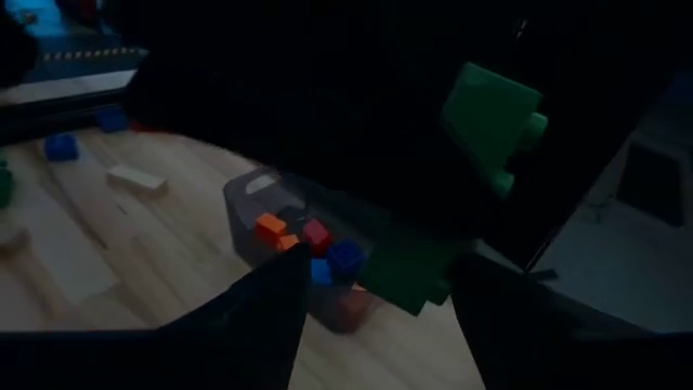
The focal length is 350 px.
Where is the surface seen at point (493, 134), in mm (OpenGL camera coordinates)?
(35, 15, -85)

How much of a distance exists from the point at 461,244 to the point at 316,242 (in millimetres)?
312

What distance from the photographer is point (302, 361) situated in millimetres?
323

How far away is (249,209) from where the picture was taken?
0.42 m

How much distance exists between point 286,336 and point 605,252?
2.43 meters

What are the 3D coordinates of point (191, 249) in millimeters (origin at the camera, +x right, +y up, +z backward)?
(-179, -60, -397)

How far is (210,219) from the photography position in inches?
17.28

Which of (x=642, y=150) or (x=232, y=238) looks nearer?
(x=232, y=238)

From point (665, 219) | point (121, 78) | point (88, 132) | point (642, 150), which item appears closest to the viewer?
point (88, 132)

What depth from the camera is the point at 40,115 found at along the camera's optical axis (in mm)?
508

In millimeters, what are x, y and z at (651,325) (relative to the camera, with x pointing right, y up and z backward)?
(1404, -599, -1622)

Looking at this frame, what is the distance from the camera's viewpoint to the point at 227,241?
1.370 ft

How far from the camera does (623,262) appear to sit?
1.95 m

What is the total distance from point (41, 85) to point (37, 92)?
3.7cm

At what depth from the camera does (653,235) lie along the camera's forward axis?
2.23m

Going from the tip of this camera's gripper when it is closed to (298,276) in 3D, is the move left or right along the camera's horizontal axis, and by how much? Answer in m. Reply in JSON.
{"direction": "left", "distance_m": 0.023}

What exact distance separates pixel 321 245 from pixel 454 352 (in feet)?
0.59

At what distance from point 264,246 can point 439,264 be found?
0.946 ft

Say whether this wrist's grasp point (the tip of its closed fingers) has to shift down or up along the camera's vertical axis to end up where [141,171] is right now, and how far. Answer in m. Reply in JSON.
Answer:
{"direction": "up", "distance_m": 0.053}

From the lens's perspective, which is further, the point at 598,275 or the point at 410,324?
the point at 598,275

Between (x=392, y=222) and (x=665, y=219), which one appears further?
(x=665, y=219)

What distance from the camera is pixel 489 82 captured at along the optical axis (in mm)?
82

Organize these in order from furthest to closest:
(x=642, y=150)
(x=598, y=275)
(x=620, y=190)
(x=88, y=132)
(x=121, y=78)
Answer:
1. (x=642, y=150)
2. (x=620, y=190)
3. (x=598, y=275)
4. (x=121, y=78)
5. (x=88, y=132)

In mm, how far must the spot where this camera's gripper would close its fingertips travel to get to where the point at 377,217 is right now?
333

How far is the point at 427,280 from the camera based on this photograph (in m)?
0.10

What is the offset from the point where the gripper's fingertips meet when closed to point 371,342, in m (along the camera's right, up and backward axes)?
(0.012, -0.127, -0.242)
